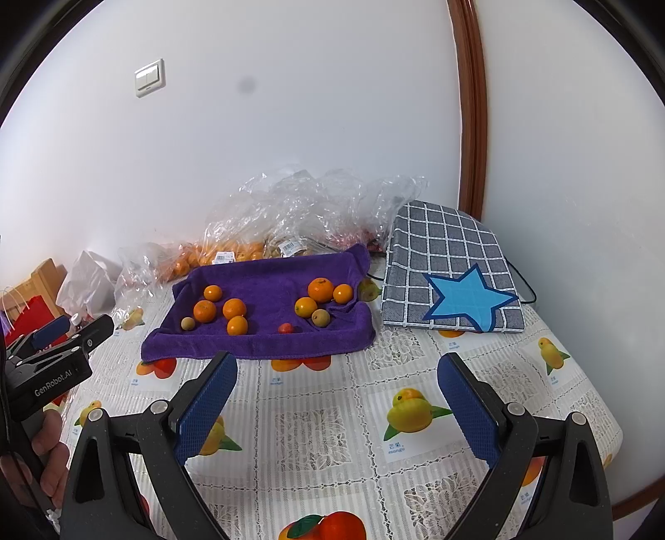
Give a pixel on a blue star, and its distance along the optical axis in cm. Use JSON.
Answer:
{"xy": [453, 283], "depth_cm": 41.0}

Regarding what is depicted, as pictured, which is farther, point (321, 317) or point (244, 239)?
point (244, 239)

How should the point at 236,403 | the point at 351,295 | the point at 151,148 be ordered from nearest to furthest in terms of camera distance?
1. the point at 236,403
2. the point at 351,295
3. the point at 151,148

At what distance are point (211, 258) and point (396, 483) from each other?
1.848 feet

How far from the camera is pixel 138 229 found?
0.570m

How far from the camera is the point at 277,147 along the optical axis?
0.535 meters

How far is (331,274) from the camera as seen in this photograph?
1.587ft

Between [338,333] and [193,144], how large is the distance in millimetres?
563

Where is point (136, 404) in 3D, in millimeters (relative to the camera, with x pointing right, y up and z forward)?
(-301, -183, 262)

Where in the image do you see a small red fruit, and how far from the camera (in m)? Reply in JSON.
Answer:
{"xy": [286, 328], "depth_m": 0.360}

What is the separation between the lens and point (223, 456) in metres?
0.219

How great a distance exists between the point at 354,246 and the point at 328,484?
408 millimetres

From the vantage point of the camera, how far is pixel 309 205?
54.6 centimetres

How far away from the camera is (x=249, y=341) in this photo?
32.8 cm

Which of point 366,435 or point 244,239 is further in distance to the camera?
point 244,239

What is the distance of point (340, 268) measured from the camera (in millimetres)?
481

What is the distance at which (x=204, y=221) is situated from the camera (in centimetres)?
59.9

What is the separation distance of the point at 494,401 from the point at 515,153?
23.85 inches

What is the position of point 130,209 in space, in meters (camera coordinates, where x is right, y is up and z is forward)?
(-0.592, 0.208, 0.535)
